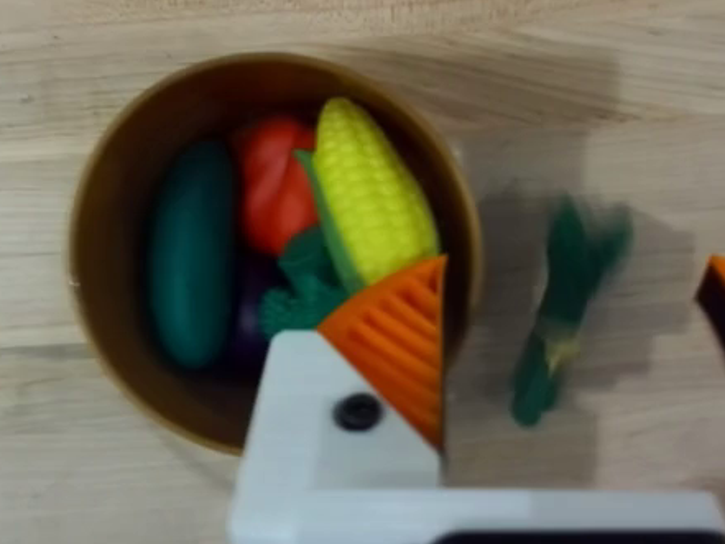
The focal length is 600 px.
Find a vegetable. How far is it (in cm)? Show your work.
Pixel: (563, 313)
Edge pixels: (545, 414), (594, 214)
Size in the image = sqrt((594 - 545)**2 + (414 - 214)**2) = 206 px
Physical size ~ 9.8 cm
Depth = focal length * physical size / size in the image = 600 * 9.8 / 206 = 28.5 cm
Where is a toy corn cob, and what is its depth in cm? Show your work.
Pixel: (370, 189)
Edge pixels: (317, 206), (406, 168)
Size in the image = sqrt((406 - 317)**2 + (206 - 168)**2) = 97 px
Physical size ~ 3.2 cm
Depth = focal length * physical size / size in the image = 600 * 3.2 / 97 = 19.8 cm
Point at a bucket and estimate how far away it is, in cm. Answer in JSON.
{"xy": [102, 247], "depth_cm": 20.4}
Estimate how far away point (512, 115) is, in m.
0.282
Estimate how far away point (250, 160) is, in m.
0.224
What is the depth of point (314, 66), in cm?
19.3
